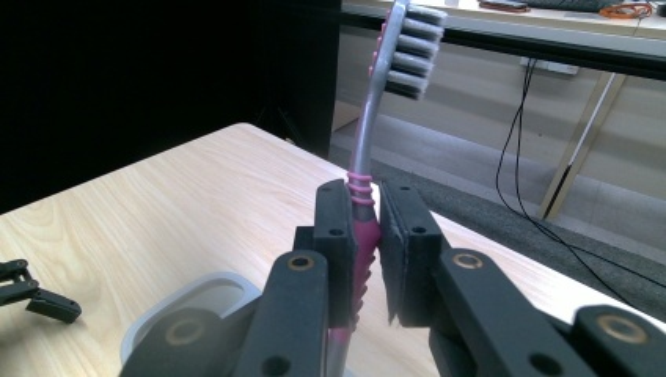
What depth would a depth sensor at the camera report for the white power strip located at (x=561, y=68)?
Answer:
110.4 centimeters, roughly.
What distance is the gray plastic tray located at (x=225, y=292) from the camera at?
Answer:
Looks like 22.3 centimeters.
